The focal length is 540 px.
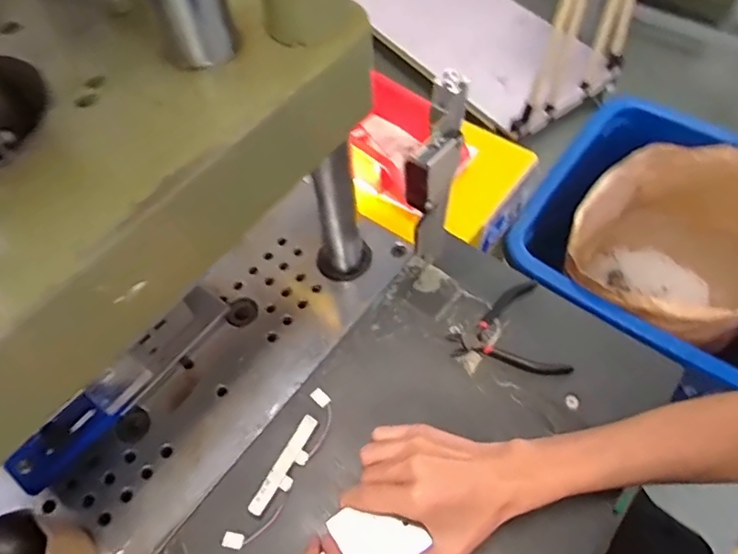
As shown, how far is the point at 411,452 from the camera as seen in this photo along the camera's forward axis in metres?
0.428

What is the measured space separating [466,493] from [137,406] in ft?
1.103

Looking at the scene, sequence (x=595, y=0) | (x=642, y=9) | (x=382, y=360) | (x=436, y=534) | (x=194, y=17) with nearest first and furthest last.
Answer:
(x=194, y=17)
(x=436, y=534)
(x=382, y=360)
(x=595, y=0)
(x=642, y=9)

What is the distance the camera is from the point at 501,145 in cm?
77.7

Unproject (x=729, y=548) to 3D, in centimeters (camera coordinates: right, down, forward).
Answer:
(79.5, 59.9, 119.9)

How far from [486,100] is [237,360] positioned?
143.1 cm

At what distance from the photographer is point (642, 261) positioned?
1159mm

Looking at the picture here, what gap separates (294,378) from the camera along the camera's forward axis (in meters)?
0.553

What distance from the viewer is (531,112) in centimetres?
174.7

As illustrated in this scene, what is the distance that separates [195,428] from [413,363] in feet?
0.739

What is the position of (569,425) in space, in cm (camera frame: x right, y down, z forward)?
(19.4, 14.3, 52.5)

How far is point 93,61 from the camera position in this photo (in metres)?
0.366

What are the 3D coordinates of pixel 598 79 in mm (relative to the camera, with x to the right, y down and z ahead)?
(786, -679, 1865)

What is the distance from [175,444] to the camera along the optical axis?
1.721 feet

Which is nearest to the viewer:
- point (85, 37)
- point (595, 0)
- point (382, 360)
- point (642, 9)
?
point (85, 37)

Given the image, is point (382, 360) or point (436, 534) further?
point (382, 360)

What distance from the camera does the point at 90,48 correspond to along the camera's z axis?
375 mm

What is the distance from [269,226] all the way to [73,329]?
0.250m

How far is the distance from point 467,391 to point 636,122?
71.5 cm

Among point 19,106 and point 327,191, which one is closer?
point 19,106

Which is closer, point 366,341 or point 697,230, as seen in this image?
point 366,341

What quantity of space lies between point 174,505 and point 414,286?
0.319 m

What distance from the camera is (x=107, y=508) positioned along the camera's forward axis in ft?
1.635
